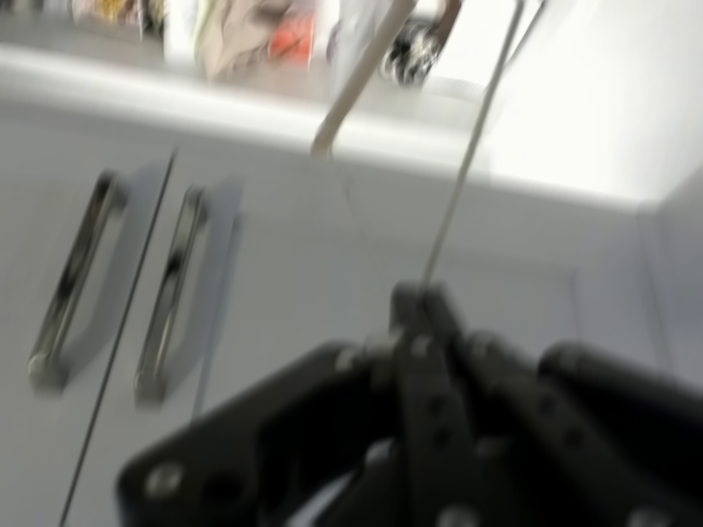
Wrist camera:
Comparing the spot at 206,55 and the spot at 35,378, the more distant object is the spot at 206,55.
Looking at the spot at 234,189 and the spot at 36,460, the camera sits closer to the spot at 36,460.
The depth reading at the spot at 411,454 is 3.3 in.
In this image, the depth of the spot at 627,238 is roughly 18.8 in.
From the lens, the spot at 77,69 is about 32.8 in away.
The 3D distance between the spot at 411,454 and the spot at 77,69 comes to 36.8 in.
